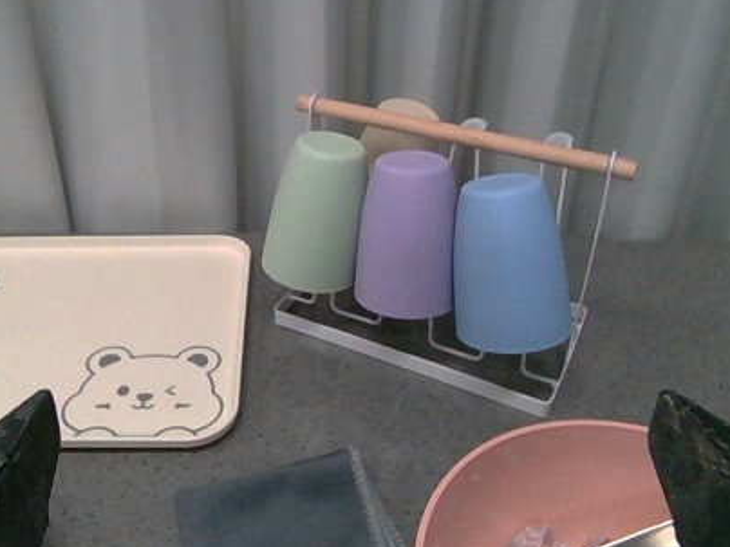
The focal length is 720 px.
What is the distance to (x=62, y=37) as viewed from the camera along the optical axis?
2.061 ft

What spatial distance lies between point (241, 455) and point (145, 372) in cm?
11.6

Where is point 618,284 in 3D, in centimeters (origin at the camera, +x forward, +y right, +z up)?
(70.4, 23.5, -0.9)

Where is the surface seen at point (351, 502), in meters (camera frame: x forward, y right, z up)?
(0.449, -0.009, -0.141)

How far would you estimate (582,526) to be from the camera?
41.1 centimetres

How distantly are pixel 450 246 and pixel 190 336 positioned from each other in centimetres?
23.1

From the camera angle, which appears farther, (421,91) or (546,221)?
(421,91)

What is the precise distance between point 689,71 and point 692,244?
18.3 cm

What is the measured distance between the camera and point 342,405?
0.538 metres

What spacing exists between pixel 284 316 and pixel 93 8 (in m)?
0.321

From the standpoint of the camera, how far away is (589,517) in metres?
0.410

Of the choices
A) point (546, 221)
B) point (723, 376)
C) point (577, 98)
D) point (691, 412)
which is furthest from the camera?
point (577, 98)

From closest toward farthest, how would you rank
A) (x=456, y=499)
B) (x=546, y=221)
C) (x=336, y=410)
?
(x=456, y=499)
(x=546, y=221)
(x=336, y=410)

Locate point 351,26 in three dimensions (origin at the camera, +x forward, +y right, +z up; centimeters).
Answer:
(67.4, -1.4, 23.4)

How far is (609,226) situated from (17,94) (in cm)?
60.8

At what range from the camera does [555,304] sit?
493 millimetres

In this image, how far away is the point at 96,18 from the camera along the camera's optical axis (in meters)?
0.610

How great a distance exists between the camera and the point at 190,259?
697 millimetres

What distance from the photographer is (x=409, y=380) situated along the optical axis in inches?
22.30

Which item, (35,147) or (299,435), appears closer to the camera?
(299,435)

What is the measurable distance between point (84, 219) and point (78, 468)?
0.346 m

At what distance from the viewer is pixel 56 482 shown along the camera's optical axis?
45.7cm

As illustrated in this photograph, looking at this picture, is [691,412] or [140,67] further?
[140,67]
